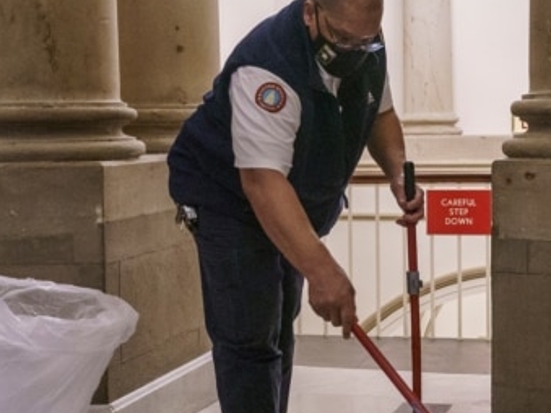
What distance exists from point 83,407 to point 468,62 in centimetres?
988

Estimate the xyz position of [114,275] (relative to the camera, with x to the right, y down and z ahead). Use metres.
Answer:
(-0.60, 0.26, 4.32)

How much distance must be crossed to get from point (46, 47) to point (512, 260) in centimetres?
195

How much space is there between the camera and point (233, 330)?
11.6ft

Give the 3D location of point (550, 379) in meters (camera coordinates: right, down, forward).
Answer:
(0.93, 0.59, 3.76)

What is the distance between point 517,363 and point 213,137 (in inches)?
50.9

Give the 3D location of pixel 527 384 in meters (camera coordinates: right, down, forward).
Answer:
(0.86, 0.61, 3.80)

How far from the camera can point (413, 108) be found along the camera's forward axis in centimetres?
1184

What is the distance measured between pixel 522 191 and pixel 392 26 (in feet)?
28.5

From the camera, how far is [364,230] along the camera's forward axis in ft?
35.8

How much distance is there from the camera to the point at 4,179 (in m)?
4.31

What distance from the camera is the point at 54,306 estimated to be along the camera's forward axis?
3.42 m

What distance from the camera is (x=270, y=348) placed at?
3.59 m

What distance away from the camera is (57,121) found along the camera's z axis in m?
4.39

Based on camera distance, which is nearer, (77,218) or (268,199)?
(268,199)

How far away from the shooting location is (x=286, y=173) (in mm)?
3204

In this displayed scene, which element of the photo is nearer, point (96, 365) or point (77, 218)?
point (96, 365)

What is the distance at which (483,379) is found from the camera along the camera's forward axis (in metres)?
5.50

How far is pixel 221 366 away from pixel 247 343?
129 mm

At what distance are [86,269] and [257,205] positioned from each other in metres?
1.35
